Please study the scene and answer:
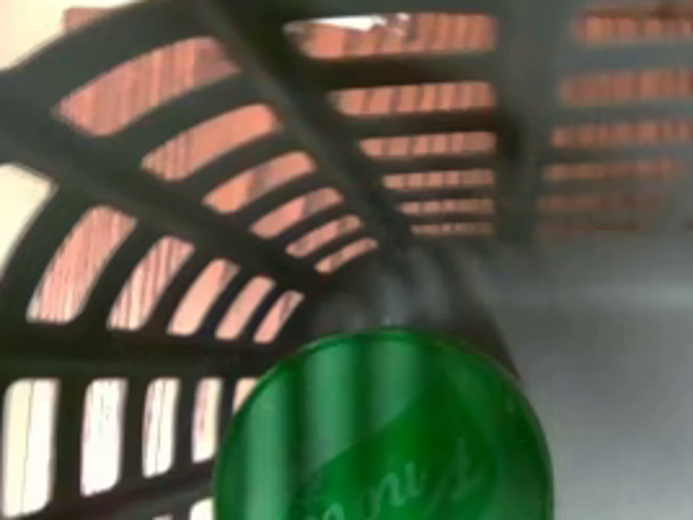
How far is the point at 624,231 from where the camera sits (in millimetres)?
215

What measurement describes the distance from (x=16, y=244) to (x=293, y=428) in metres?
0.063

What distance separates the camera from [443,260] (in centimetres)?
23.7

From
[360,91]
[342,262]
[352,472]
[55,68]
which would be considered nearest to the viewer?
[55,68]

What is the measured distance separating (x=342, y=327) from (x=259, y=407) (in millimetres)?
82

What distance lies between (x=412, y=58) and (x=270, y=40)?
2.0cm

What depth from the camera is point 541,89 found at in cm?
13.0

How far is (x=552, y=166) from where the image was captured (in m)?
0.167

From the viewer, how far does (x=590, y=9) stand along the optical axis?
0.107 meters

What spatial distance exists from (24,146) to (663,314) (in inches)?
7.01

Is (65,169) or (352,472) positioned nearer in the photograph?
(65,169)

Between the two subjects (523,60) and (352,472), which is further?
(352,472)

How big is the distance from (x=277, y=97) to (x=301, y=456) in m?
0.070

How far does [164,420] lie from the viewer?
183 mm

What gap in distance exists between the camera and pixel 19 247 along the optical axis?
0.127 metres

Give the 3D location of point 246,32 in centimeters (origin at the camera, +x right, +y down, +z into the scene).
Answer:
(-1.3, -2.9, 11.2)

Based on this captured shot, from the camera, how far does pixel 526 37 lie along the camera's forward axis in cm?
11.4

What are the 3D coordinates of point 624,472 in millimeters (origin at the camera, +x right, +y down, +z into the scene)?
(77, 59, 228)

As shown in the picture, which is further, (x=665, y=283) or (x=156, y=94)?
(x=665, y=283)

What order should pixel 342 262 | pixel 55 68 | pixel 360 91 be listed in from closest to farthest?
pixel 55 68
pixel 360 91
pixel 342 262

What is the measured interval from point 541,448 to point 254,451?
0.055m

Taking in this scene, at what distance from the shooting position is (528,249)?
230mm

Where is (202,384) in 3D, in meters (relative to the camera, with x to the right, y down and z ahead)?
(-0.034, 0.030, 0.198)
